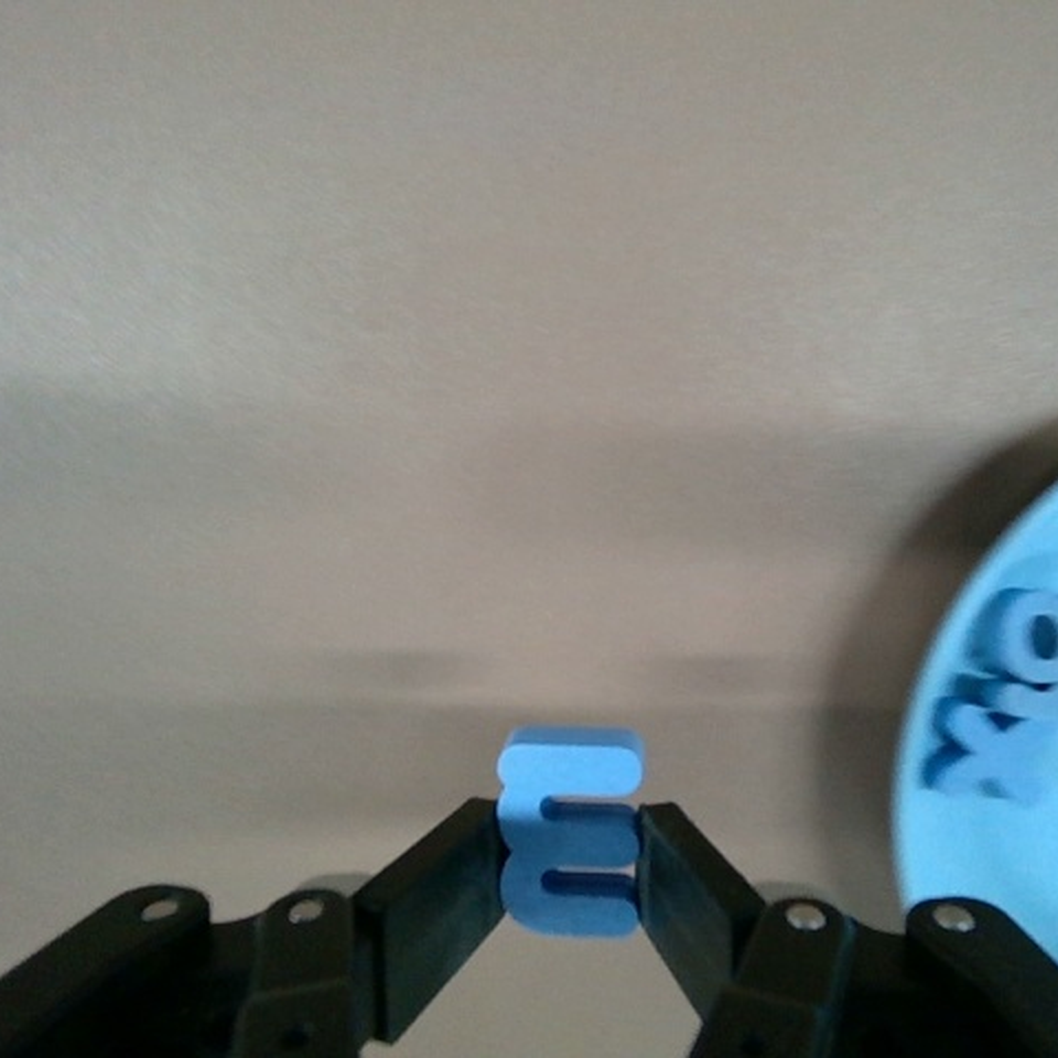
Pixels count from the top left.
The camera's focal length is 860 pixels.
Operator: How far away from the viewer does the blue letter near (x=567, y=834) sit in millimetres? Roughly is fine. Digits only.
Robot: 144
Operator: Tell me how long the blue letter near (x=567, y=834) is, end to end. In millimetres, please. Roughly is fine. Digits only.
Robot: 36
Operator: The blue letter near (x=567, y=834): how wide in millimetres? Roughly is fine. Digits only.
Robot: 23
